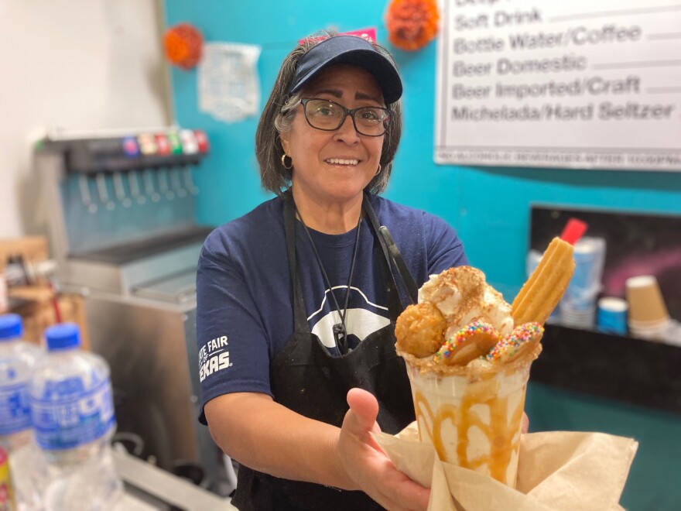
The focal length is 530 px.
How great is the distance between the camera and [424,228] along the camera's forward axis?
807 mm

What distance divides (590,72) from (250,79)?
42.0 inches

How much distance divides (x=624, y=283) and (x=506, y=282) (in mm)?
406

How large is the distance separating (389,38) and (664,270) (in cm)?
118

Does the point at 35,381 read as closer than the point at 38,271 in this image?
Yes

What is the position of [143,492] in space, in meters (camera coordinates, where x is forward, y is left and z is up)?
(1.15, 0.43, -0.51)

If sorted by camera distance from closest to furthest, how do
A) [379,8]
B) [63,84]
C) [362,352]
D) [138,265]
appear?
1. [362,352]
2. [379,8]
3. [138,265]
4. [63,84]

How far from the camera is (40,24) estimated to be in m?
2.10

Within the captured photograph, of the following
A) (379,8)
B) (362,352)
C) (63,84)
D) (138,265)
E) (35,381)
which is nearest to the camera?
(362,352)

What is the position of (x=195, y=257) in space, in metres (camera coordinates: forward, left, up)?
(1.25, 0.34, 0.00)

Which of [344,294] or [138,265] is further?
[138,265]

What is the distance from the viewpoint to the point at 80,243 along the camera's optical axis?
87.4 inches

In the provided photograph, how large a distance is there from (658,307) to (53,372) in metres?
1.77

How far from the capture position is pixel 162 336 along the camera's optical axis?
171 centimetres

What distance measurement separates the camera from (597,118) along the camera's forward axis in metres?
1.68

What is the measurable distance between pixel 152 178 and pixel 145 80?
46 centimetres

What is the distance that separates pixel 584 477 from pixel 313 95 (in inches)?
23.0

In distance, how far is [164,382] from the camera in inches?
74.7

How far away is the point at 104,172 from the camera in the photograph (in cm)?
221

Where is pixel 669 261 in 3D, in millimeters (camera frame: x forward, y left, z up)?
(1729, -1072, -19)

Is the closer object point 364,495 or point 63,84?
point 364,495

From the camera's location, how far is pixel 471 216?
1.57 meters

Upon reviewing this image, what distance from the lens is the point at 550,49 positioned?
1697mm
